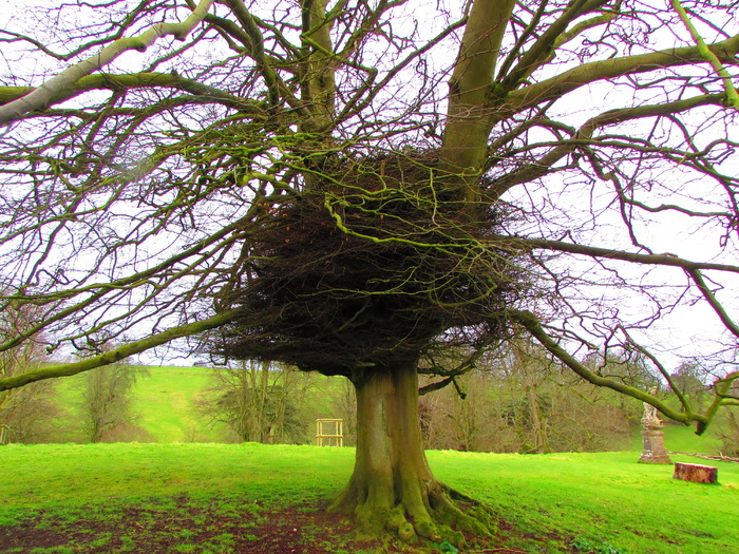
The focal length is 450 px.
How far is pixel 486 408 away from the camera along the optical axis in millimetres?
24016

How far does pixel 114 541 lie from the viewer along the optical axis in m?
4.54

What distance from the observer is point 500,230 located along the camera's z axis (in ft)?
16.7

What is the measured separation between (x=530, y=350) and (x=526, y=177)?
2.68 metres

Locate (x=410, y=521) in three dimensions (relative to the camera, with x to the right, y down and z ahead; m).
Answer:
(0.47, 2.81, 5.19)

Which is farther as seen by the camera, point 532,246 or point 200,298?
point 200,298

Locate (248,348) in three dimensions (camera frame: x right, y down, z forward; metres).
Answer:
(-1.46, 0.87, 5.45)

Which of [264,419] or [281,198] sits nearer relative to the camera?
[281,198]

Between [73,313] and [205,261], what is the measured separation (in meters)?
1.51

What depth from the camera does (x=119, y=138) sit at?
14.2 feet

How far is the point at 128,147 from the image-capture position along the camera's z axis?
4.02 metres

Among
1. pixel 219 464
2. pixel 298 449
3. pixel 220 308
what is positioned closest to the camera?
pixel 220 308

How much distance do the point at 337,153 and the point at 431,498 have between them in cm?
427

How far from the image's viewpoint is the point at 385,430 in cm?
585

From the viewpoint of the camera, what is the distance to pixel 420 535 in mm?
5000

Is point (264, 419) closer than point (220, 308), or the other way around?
point (220, 308)

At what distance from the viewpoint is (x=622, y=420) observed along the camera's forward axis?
760 inches

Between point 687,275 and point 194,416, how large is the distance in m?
25.7

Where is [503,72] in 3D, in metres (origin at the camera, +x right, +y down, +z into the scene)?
(1.33, -2.04, 4.50)

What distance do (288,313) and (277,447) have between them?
1000 cm

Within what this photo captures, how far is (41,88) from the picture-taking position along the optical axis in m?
2.42

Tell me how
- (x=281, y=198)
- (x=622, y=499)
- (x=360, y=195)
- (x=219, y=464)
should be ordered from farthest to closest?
(x=219, y=464) → (x=622, y=499) → (x=281, y=198) → (x=360, y=195)

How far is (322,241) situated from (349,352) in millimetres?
1455
